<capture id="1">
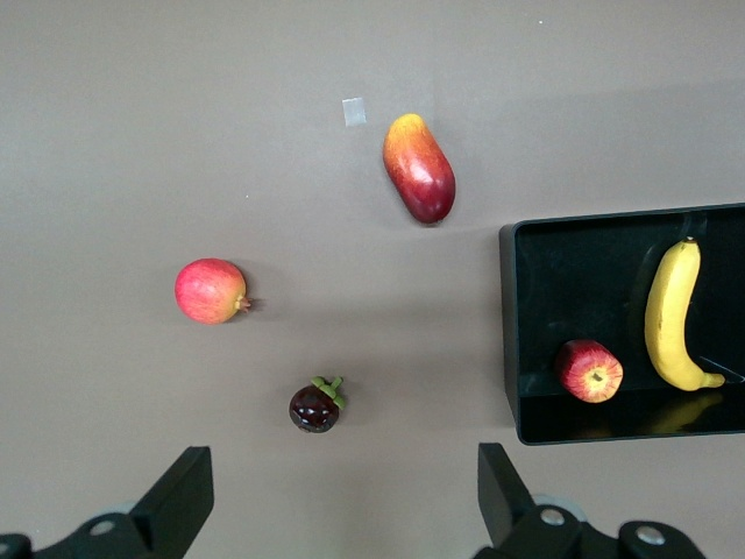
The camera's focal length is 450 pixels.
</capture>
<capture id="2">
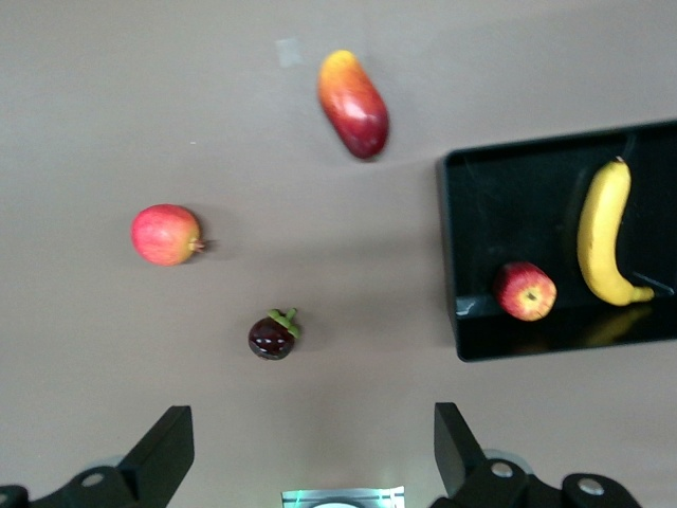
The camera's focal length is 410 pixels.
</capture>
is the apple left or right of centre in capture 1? right
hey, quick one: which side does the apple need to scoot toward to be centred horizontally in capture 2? left
